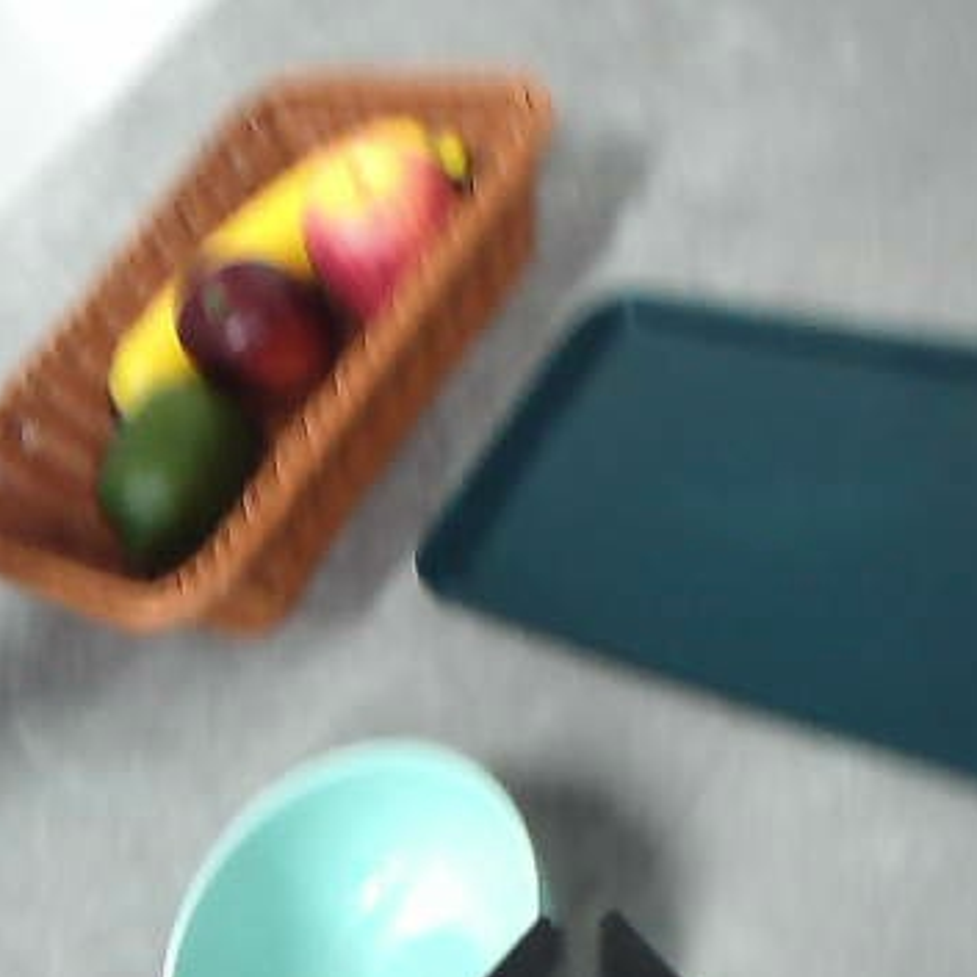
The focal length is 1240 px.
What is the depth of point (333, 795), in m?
0.389
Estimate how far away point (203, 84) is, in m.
0.776
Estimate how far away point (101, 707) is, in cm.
52.1
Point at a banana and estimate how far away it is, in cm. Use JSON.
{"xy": [264, 231], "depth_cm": 56.0}
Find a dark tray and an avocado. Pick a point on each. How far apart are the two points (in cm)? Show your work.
Dark tray: at (923, 549), depth ≈ 40.8 cm
Avocado: at (178, 466), depth ≈ 49.4 cm
Gap in the image plane ≈ 27.3 cm
Depth gap = 49.4 - 40.8 = 8.6 cm
Straight-line distance = sqrt(gap in the image plane^2 + depth gap^2) = sqrt(27.3^2 + 8.6^2) = 28.6 cm
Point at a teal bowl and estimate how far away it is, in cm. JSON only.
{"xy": [369, 884], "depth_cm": 40.7}
